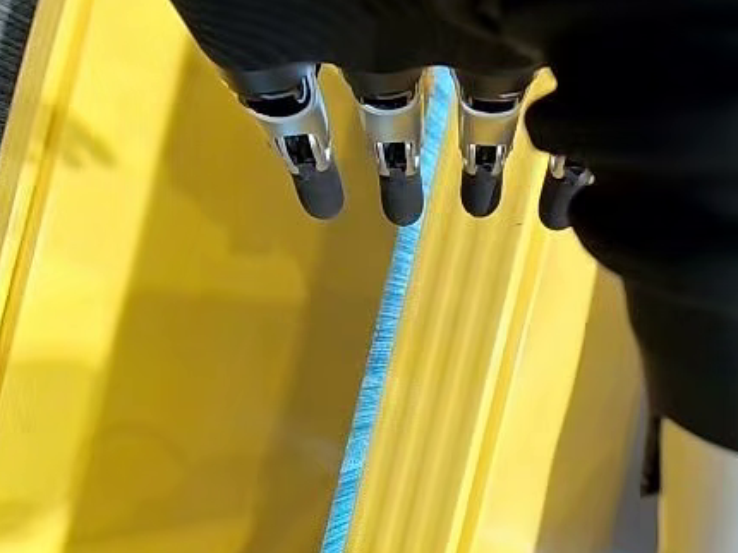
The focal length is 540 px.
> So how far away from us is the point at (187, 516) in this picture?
Estimated at 391 mm.
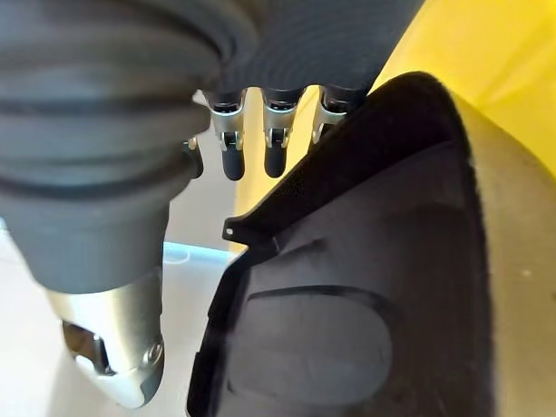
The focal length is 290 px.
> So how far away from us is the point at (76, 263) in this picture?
Estimated at 57 mm.
